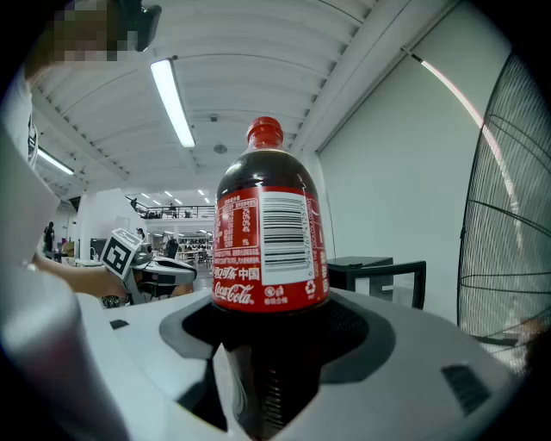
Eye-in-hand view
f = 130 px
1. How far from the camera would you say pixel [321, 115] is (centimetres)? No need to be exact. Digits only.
133
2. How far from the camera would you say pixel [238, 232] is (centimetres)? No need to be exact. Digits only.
7
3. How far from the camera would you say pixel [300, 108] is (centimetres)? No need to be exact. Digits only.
139
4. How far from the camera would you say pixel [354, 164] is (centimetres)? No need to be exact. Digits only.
123
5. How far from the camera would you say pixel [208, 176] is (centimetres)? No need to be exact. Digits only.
256
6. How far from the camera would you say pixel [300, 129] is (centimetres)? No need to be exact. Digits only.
173
